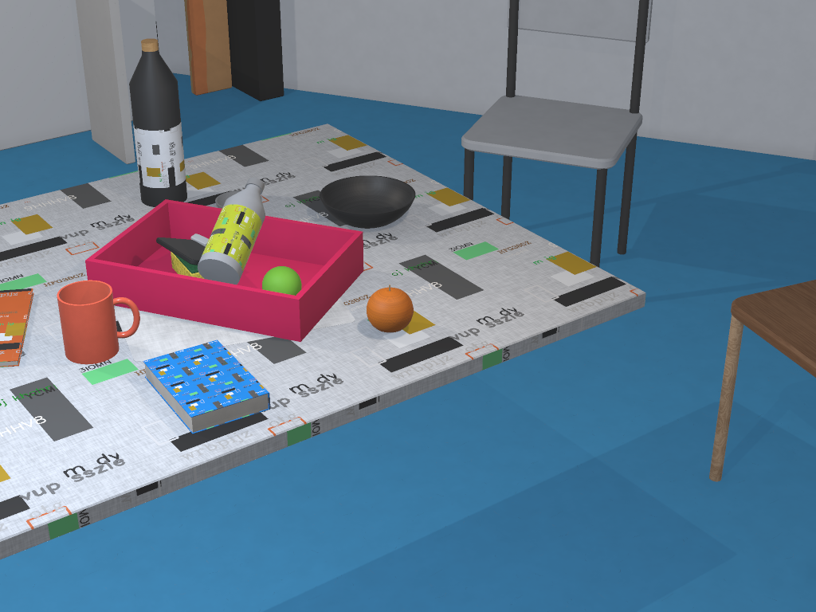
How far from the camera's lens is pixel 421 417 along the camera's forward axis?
323.0 cm

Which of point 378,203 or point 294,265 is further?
point 378,203

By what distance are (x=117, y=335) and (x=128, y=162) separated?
109.37 inches

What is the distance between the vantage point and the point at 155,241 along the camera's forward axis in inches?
90.31

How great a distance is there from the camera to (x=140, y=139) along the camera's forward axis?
7.927ft

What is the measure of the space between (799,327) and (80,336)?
4.935ft

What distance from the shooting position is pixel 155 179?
244.5cm

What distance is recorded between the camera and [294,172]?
2625 mm

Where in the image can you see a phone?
[183,249]

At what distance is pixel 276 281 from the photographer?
6.847ft

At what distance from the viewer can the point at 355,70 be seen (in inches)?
205.87

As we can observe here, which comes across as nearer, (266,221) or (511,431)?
(266,221)

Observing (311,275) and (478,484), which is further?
(478,484)

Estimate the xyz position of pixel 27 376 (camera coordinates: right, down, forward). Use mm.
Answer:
(-566, 105, 1937)

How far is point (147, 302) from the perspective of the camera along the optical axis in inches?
82.74

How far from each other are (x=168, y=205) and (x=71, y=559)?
884 mm

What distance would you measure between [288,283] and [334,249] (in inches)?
6.59

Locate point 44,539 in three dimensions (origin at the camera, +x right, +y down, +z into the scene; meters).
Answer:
(-0.458, 0.295, 1.640)
